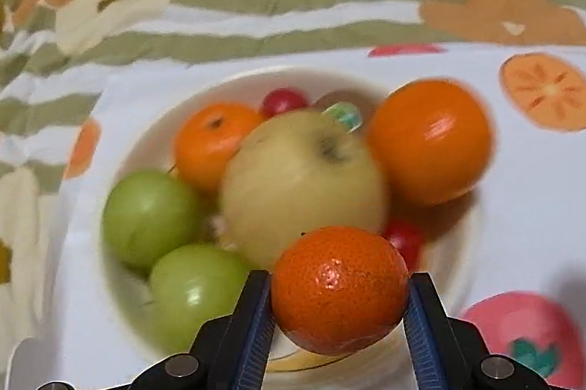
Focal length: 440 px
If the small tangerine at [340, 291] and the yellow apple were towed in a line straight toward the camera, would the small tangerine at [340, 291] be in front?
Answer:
yes
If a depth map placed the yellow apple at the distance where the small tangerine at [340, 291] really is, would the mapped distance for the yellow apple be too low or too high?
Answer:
too low
